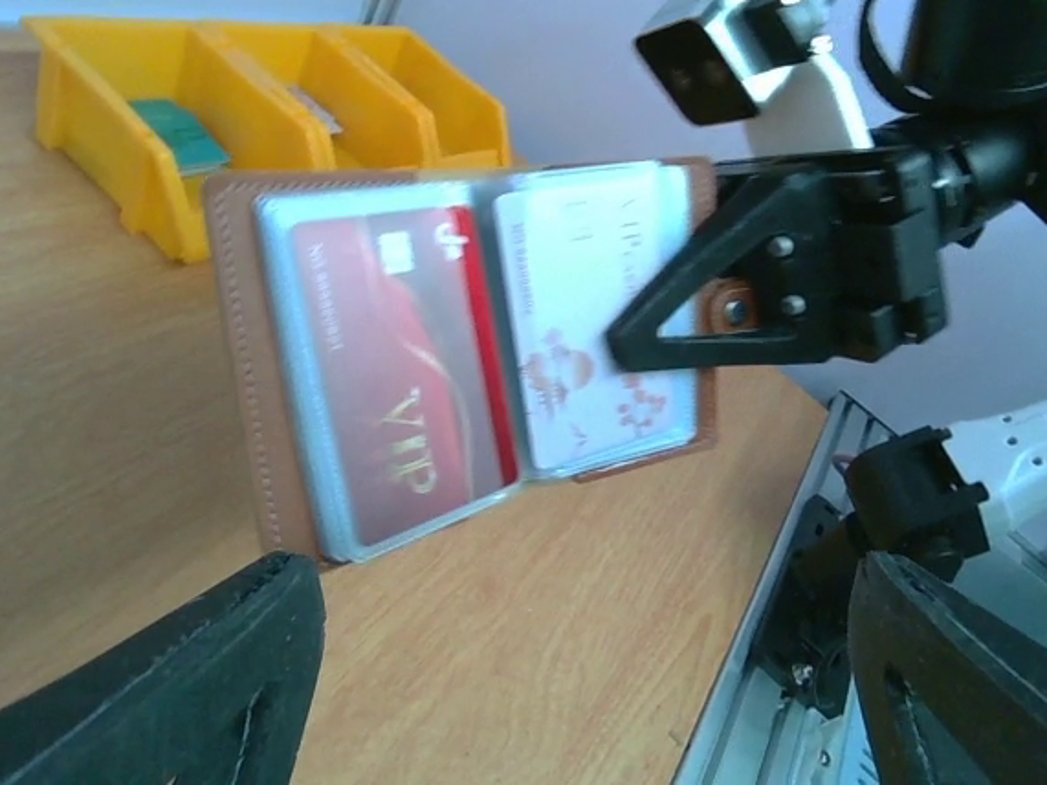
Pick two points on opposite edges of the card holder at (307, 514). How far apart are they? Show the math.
True size ≈ 9.9 cm
Edge pixels: (459, 173), (469, 514)
Size in pixels = √((469 − 459)² + (514 − 173)²) = 341 px
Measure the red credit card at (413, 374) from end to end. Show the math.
True size ≈ 8.5 cm
Edge pixels: (380, 214), (442, 514)
Size in pixels = √((442 − 380)² + (514 − 214)²) = 306 px
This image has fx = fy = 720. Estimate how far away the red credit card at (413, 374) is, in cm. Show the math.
Depth = focal length × true size / size in pixels = 720 × 8.5 / 306 = 20.0 cm
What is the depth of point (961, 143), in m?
0.268
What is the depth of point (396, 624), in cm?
37.0
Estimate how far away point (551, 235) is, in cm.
21.6
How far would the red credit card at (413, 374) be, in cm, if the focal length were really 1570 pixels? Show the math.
Depth = focal length × true size / size in pixels = 1570 × 8.5 / 306 = 43.6 cm
